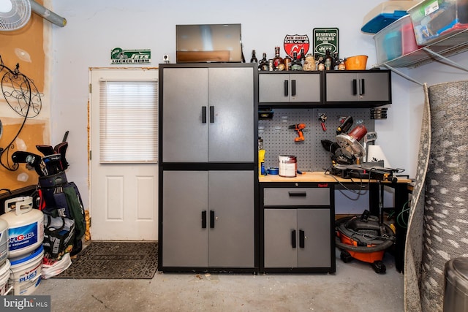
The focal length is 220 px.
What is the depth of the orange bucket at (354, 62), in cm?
223.4
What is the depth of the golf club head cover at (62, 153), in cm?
226.0
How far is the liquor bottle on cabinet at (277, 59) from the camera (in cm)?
230.3
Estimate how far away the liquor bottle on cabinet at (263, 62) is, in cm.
229.9
